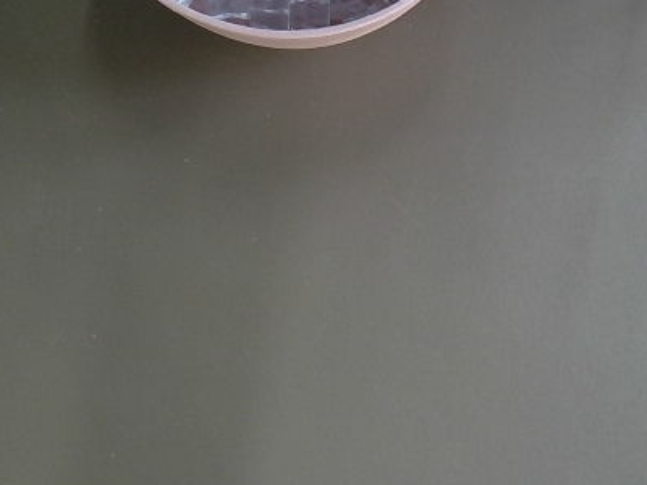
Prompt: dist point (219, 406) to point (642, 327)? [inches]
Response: That's roughly 9.3 in.

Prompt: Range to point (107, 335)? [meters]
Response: 0.412 m.

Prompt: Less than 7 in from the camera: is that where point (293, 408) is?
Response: no

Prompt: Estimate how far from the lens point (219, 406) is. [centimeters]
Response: 40.8 cm.

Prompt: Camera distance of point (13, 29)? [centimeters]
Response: Somewhere near 42.6 cm.

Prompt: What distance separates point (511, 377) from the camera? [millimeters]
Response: It's about 403 mm away.

